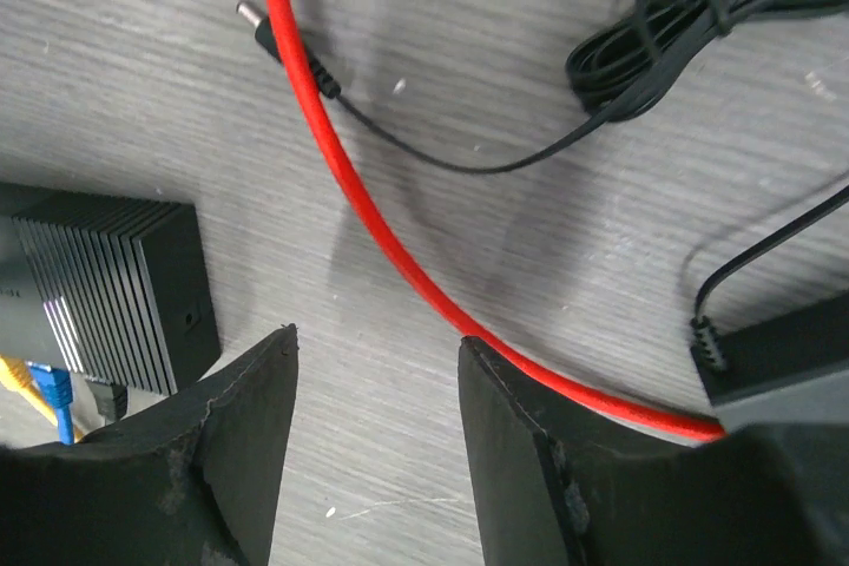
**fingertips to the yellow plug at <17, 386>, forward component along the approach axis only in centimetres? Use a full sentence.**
The approach depth from the fingertips to the yellow plug at <17, 386> is about 2.9 cm.

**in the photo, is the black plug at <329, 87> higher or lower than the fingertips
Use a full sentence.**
In the photo, the black plug at <329, 87> appears higher than the fingertips.

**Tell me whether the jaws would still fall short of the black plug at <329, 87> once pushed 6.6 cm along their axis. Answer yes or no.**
No

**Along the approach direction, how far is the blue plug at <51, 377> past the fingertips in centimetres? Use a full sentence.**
The approach depth from the fingertips to the blue plug at <51, 377> is about 2.4 cm.

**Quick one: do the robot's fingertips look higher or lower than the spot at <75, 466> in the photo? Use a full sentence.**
The robot's fingertips are higher in the photo.

